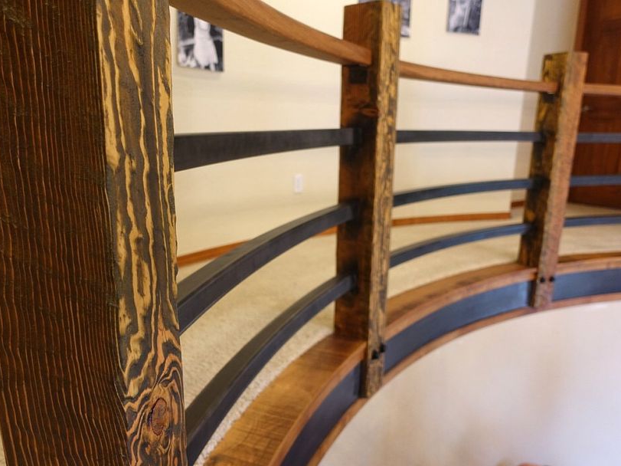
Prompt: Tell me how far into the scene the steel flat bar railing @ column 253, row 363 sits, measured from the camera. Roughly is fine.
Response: The distance between the camera and the steel flat bar railing @ column 253, row 363 comes out to 5 ft.

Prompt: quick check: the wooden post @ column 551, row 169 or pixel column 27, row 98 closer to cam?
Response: Between the wooden post @ column 551, row 169 and pixel column 27, row 98, the lens is nearest to pixel column 27, row 98.

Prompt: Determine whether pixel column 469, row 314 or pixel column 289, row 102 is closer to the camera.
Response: Between pixel column 289, row 102 and pixel column 469, row 314, the nearer to the camera turns out to be pixel column 469, row 314.

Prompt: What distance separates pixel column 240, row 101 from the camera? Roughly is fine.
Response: Pixel column 240, row 101 has a depth from the camera of 10 ft.

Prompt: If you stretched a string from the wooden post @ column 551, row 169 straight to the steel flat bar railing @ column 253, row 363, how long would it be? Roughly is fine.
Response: The 3D distance between the wooden post @ column 551, row 169 and the steel flat bar railing @ column 253, row 363 comes to 7 ft.

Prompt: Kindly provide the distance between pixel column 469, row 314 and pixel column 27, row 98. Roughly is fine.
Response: The 3D distance between pixel column 469, row 314 and pixel column 27, row 98 comes to 7 ft.

